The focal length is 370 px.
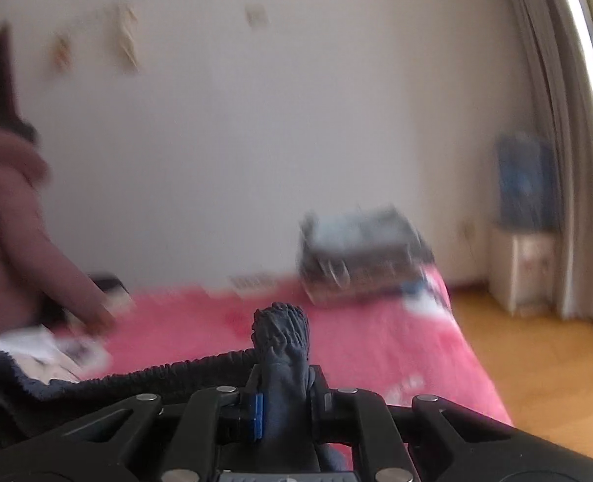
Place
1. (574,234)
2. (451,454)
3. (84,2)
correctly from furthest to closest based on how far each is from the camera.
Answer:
(84,2) → (574,234) → (451,454)

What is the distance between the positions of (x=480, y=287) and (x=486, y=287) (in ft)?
0.107

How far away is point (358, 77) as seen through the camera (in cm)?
139.9

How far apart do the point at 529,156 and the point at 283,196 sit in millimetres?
1052

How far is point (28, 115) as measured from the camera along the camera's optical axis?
1.581m

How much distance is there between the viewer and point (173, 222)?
65.08 inches

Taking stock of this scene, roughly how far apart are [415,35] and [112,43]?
4.512ft

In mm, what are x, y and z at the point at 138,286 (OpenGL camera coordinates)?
(-827, -225, -1784)

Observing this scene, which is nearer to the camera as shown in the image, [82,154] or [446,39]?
[446,39]

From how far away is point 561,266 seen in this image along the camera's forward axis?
4.065ft

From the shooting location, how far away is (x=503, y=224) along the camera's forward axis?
139.5cm

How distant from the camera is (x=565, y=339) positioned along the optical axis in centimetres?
112.4

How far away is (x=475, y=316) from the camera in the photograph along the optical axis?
143.6 cm

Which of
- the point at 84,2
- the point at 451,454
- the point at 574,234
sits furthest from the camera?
the point at 84,2

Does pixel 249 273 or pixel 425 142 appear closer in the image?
pixel 425 142

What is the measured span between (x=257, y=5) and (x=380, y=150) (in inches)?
32.86

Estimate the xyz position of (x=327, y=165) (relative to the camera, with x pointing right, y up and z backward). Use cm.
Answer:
(13.0, 32.1, -152.2)

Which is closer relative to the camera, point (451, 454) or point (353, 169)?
point (451, 454)

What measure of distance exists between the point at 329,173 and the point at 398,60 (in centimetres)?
57.8

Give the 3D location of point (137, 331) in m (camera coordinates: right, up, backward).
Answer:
(-0.354, -0.194, -0.742)

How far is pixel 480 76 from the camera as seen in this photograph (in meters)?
1.314

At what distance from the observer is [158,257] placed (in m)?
1.714

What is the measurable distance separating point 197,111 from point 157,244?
0.665 metres
